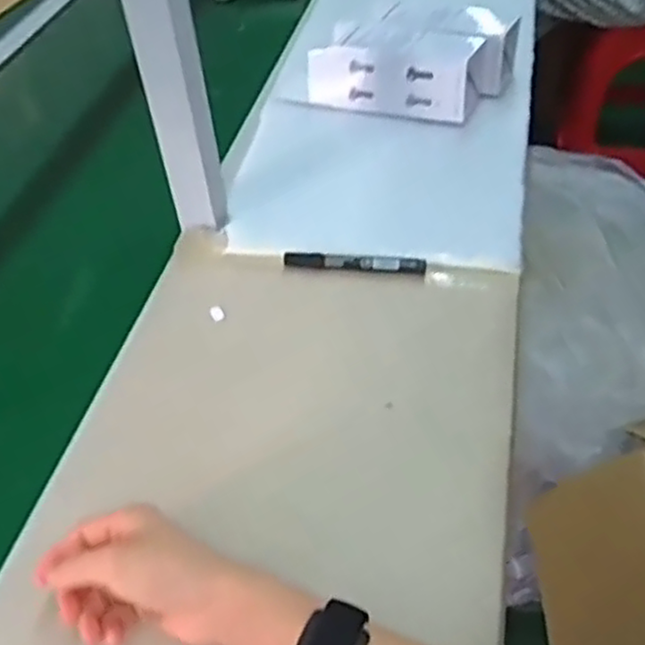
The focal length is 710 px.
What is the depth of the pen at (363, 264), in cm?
66.7
